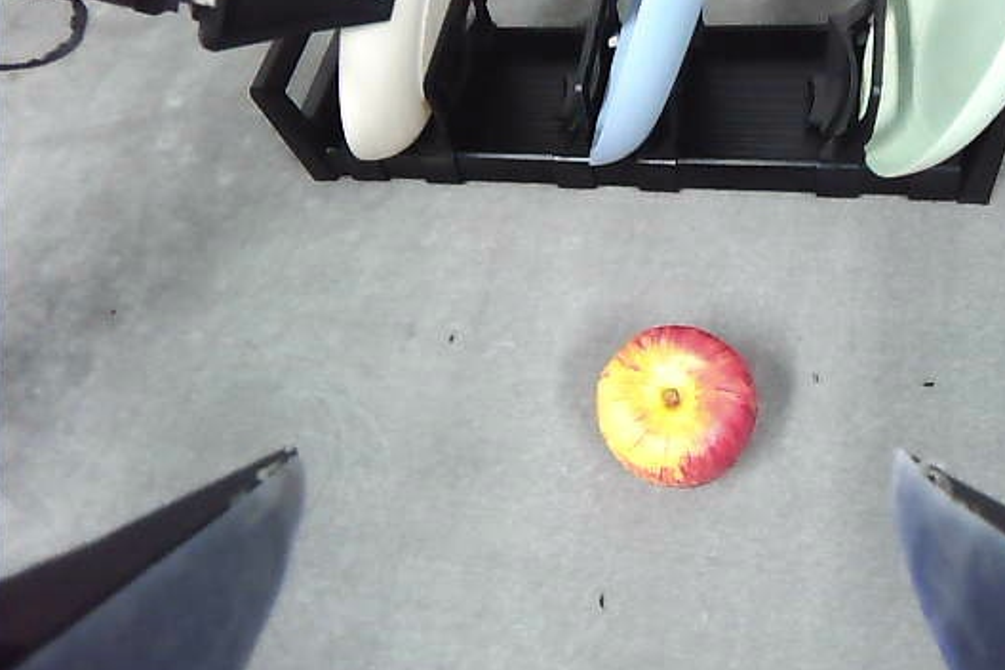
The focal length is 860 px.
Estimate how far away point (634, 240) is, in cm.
48.4
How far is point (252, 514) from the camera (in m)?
0.10
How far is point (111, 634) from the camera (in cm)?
8.1
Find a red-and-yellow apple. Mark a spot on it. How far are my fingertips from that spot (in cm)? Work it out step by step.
Where the fingertips would meet: at (617, 473), depth ~ 13.4 cm
Red-and-yellow apple: at (676, 400), depth ~ 36.9 cm
Forward = object depth - fingertip depth = 36.9 - 13.4 = 23.5 cm
Right of the fingertips ~ 2.5 cm
Down from the fingertips ~ 1.4 cm
Straight-line distance = sqrt(forward**2 + right**2 + down**2) = sqrt(23.5**2 + 2.5**2 + 1.4**2) = 23.7 cm
